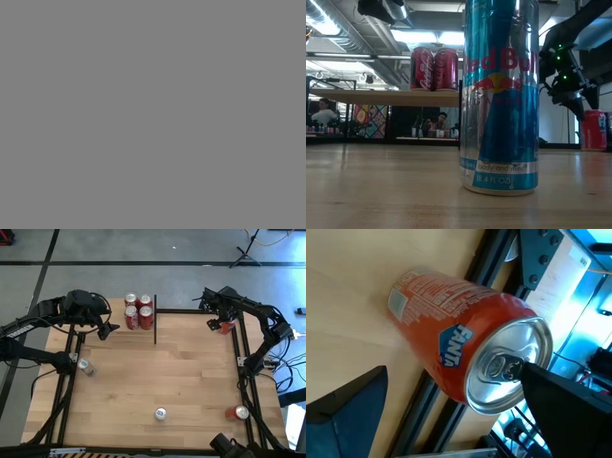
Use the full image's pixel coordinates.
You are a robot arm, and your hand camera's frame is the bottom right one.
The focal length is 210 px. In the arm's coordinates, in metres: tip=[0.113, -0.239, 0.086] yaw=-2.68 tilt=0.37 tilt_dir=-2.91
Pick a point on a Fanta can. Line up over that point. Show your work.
Fanta can: at (465, 353)
Where the gripper would land: (452, 378)
Offset right in the picture ≈ 0.000 m
Offset up in the picture ≈ 0.020 m
Picture right, in the arm's axes = (cos(yaw), sin(yaw)) = (cos(-2.68), sin(-2.68)) = (-0.895, -0.445)
Picture up, in the arm's axes = (-sin(yaw), cos(yaw)) = (0.445, -0.895)
Move = offset right × picture right + offset up × picture up = 0.000 × (-0.895, -0.445) + 0.020 × (0.445, -0.895) = (0.009, -0.018) m
Goal = tip + move = (0.113, -0.239) + (0.009, -0.018) = (0.122, -0.257) m
Length of the move = √(0.009² + (-0.018)²) = 0.02012 m
Already lined up (within 0.02 m)? 0.02012 ≥ 0.02, so no
